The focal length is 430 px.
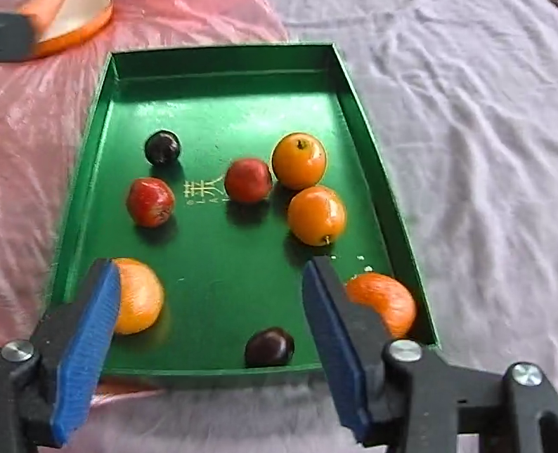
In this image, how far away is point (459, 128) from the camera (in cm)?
35.4

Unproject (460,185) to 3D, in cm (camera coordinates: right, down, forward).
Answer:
(14.2, -2.7, 31.5)

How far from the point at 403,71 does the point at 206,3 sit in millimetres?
247

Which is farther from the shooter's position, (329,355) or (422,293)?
(422,293)

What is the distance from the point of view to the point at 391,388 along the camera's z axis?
7.8cm

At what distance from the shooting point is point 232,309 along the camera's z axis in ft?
0.85

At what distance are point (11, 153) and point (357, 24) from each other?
16.05 inches

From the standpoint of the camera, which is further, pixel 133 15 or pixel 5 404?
pixel 133 15

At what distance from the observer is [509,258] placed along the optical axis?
276mm

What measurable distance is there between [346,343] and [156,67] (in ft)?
1.21

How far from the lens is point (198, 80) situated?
15.46 inches

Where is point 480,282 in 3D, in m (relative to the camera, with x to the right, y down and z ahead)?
(0.136, 0.042, 0.269)

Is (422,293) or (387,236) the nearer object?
(422,293)

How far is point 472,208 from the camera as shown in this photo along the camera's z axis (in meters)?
0.30

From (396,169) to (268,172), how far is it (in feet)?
0.35

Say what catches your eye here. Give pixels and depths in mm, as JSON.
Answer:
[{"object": "green tray", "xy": [224, 92], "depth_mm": 385}]

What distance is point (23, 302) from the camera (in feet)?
0.81

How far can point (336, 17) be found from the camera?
1.596 ft
